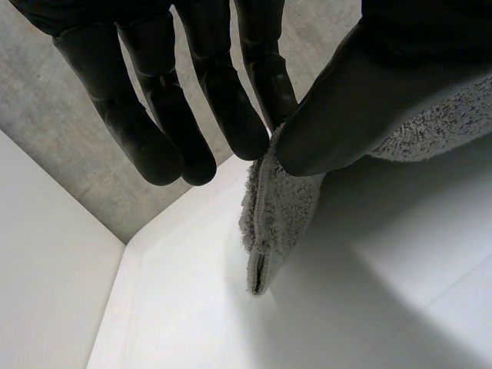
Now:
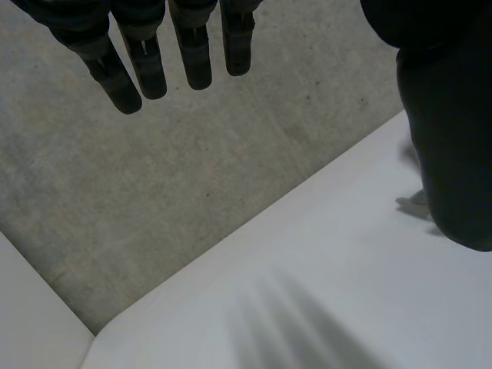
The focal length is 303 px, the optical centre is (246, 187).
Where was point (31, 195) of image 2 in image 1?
[43, 112]
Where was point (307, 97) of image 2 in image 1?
out of view
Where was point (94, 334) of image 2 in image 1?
[125, 243]
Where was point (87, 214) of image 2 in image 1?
[102, 130]
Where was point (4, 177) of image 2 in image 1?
[13, 93]
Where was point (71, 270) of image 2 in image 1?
[94, 186]
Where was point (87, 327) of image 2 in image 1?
[117, 237]
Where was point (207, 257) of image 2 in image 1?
[225, 166]
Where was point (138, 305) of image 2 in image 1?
[163, 215]
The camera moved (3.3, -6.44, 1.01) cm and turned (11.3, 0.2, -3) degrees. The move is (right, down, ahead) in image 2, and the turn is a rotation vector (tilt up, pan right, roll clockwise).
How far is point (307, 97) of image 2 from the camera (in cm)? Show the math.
Same point in image 1: out of view, so can't triangulate
Estimated depth ≈ 67.7 cm
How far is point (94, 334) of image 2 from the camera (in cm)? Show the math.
Same point in image 1: (125, 243)
Lens distortion: small
With the camera's turn undone = (125, 243) rotated by (-11.3, -0.2, 3) degrees = (112, 301)
Disparity in y = 301 - 334 = -33 px
Pixels from centre = 301 - 187 = 114 px
Depth = (focal length · move down - pixels from centre · move ahead) / disparity = (303 · (-6.44) - 114 · 1.01) / (-33) = (-1951.32 - 115.14) / (-33) = -2066.46 / (-33) = 62.6 cm
